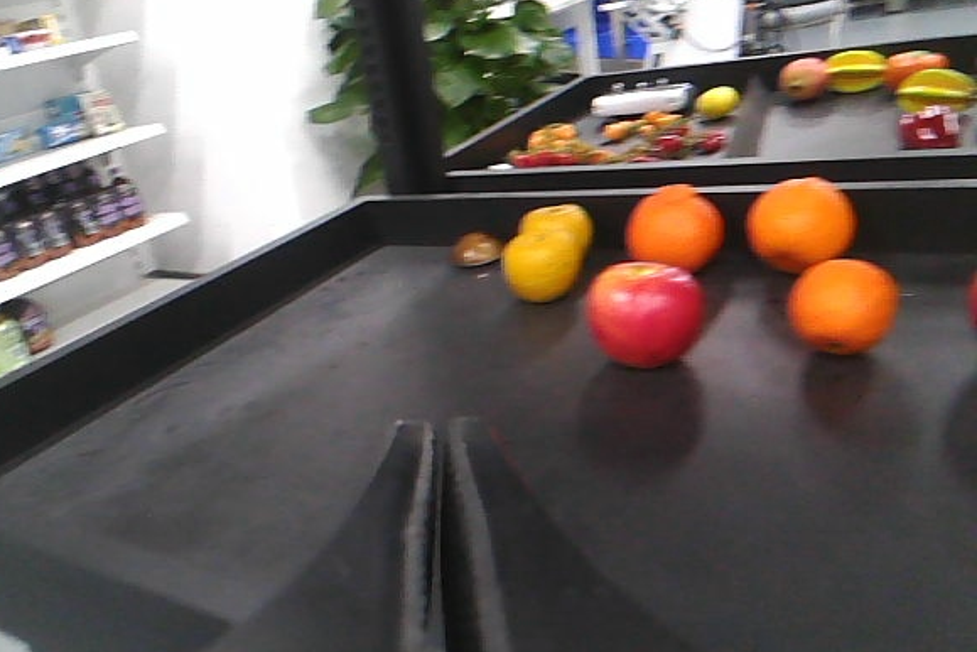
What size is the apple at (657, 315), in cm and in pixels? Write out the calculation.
Actual size ≈ 9.8 cm
Endpoints: (586, 315), (704, 315)
Apparent size = 704 - 586 = 118 px
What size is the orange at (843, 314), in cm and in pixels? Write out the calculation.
Actual size ≈ 7.6 cm
Endpoints: (843, 259), (843, 353)
Apparent size = 353 - 259 = 94 px
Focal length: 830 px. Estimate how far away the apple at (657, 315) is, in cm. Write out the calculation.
Distance from the camera = focal length · actual size / apparent size = 830 · 9.8 / 118 = 68.9 cm
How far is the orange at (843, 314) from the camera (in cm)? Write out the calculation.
Distance from the camera = focal length · actual size / apparent size = 830 · 7.6 / 94 = 67.1 cm
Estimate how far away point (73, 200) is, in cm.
257.2
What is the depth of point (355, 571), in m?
0.08
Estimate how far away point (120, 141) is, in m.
2.65
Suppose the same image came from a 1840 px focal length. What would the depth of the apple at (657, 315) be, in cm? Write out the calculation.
Distance from the camera = focal length · actual size / apparent size = 1840 · 9.8 / 118 = 152.8 cm
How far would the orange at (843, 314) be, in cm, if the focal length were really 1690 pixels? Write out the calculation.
Distance from the camera = focal length · actual size / apparent size = 1690 · 7.6 / 94 = 136.6 cm
